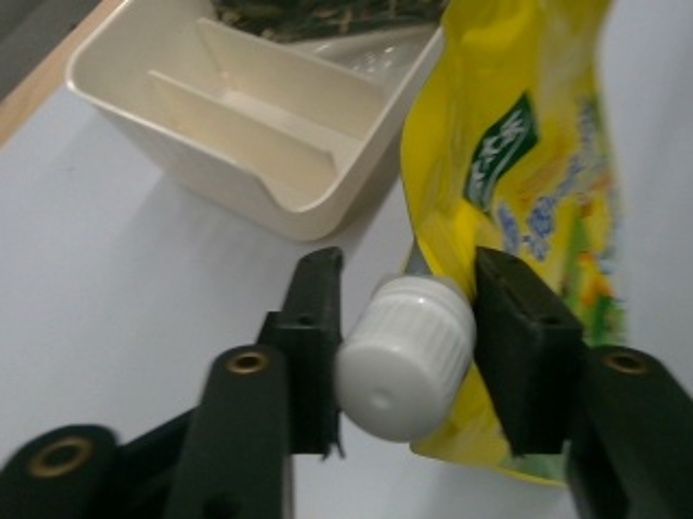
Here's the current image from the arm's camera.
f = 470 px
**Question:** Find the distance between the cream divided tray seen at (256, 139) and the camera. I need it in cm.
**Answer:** About 26.0 cm.

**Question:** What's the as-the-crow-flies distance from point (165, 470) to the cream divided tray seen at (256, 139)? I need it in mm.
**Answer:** ~218 mm

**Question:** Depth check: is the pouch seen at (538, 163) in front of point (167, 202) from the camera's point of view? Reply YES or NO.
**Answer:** YES.

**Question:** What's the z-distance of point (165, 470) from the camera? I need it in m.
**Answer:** It's about 0.066 m away.

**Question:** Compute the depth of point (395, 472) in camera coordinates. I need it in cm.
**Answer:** Point (395, 472) sits about 22.5 cm away.

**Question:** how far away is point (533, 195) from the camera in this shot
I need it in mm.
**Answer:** Approximately 142 mm.

